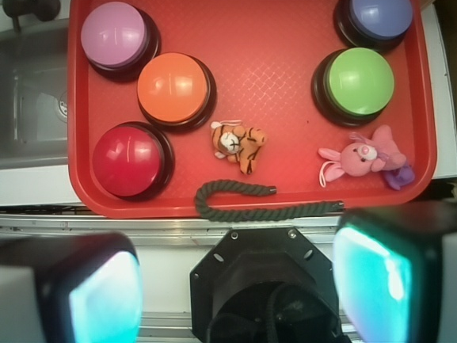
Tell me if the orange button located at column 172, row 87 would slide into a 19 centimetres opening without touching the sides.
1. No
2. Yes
2
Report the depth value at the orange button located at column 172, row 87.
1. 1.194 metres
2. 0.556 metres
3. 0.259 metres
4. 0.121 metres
3
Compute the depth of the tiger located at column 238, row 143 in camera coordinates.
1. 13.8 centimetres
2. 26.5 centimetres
2
